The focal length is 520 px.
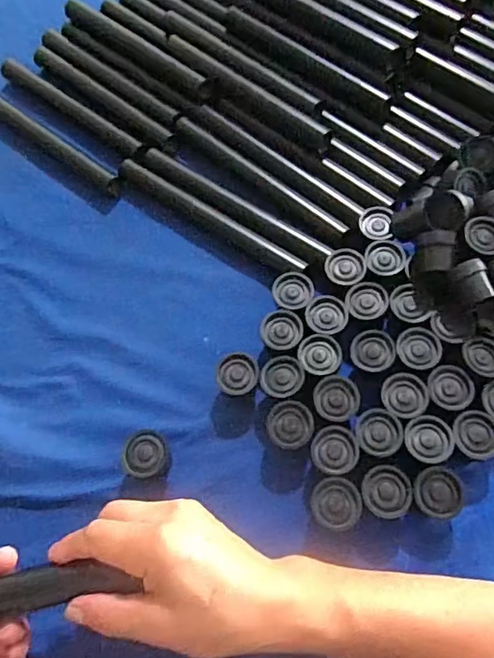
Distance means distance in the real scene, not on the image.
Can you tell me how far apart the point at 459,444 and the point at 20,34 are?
0.678 metres

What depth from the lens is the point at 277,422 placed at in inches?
15.93

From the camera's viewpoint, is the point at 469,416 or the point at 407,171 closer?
the point at 469,416

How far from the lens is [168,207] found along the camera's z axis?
513 mm

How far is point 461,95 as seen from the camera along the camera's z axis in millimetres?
505

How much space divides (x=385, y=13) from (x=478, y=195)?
0.236 meters

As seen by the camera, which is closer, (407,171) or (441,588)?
(441,588)

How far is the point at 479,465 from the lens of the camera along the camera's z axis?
1.344ft

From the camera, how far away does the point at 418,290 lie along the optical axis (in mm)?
432

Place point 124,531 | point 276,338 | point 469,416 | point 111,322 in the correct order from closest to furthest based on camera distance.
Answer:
point 124,531 → point 469,416 → point 276,338 → point 111,322

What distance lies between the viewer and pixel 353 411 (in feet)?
1.320

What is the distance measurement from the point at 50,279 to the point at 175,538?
29.5cm

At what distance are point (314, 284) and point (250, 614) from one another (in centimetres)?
25.1

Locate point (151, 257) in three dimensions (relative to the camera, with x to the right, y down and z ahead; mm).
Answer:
(-92, -69, 501)

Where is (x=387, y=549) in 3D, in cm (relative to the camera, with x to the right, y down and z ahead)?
(10.3, 16.2, 38.9)

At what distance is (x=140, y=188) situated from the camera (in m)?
0.522

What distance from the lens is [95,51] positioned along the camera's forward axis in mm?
585

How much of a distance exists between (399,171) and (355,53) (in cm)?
14.3

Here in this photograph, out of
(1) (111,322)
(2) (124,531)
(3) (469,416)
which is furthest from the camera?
(1) (111,322)

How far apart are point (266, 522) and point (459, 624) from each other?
5.83 inches

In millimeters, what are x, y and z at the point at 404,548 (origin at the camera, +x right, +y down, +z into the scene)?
(116, 161, 388)

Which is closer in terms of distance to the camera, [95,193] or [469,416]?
[469,416]

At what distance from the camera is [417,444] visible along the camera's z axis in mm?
389
